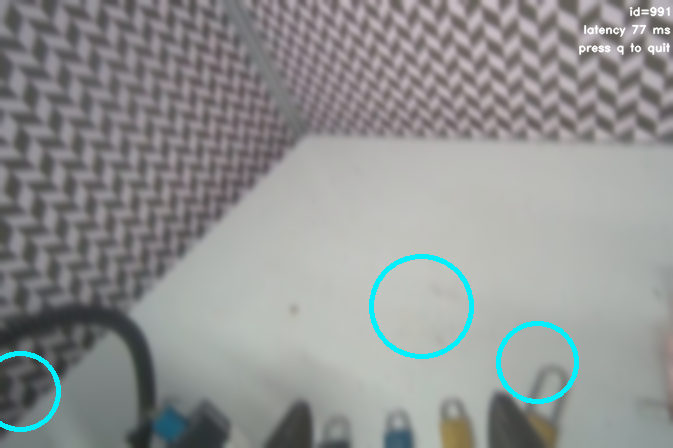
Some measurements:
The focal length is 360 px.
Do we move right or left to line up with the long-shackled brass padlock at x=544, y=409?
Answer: Right
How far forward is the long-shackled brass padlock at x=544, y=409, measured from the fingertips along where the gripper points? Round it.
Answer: 14cm
